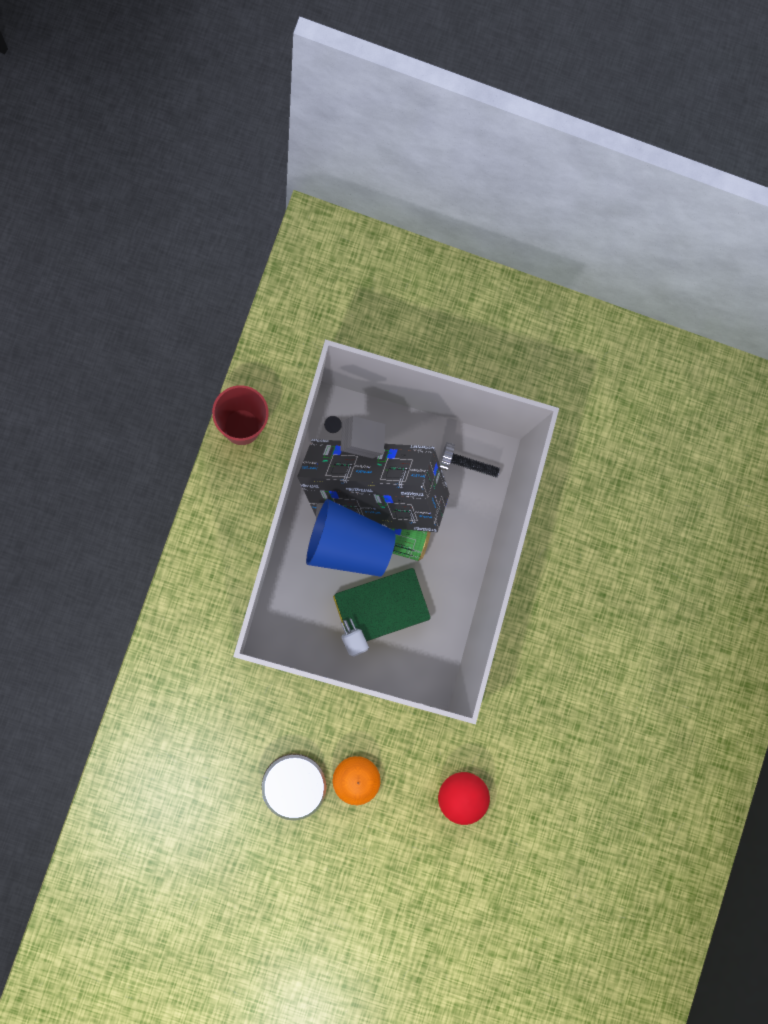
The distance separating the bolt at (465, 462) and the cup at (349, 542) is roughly 1 ft.
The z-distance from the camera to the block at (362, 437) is 5 ft.
